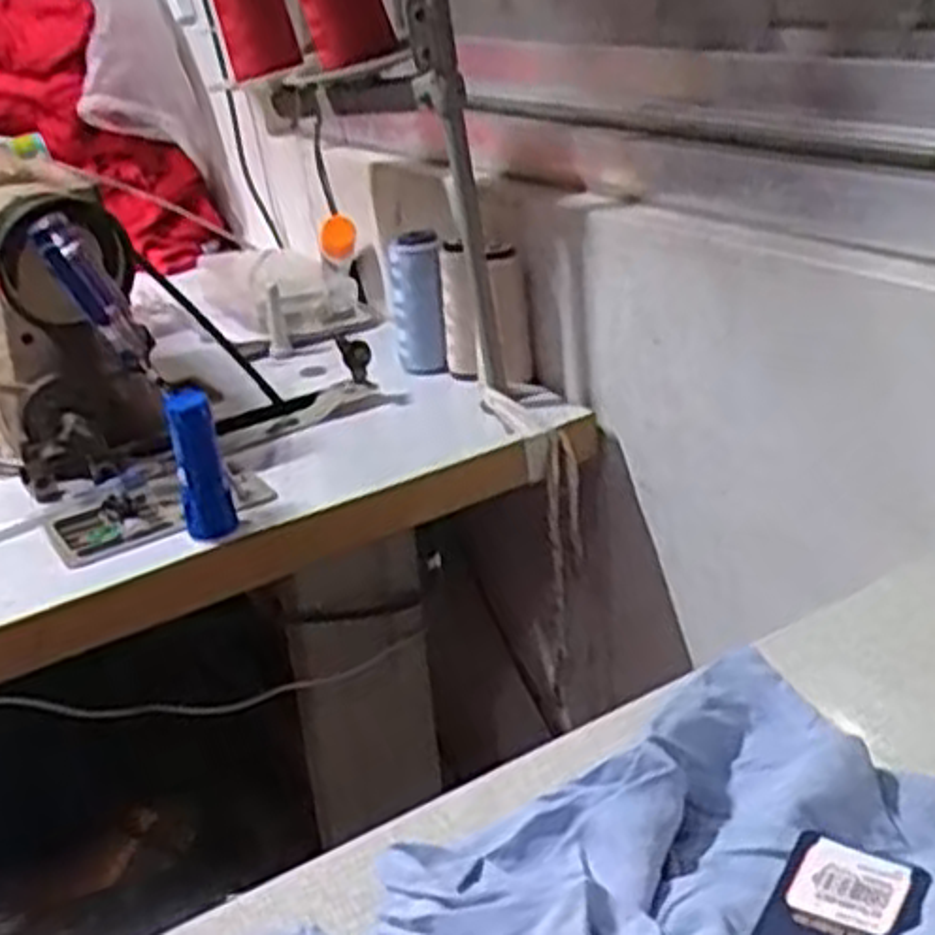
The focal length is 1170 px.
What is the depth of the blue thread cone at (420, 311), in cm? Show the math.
Edges: (411, 231), (421, 374)
True size ≈ 12.1 cm
Size in pixels = √((421 - 411)² + (374 - 231)²) = 143 px
Distance = focal length · true size / size in pixels = 1170 · 12.1 / 143 = 99.0 cm
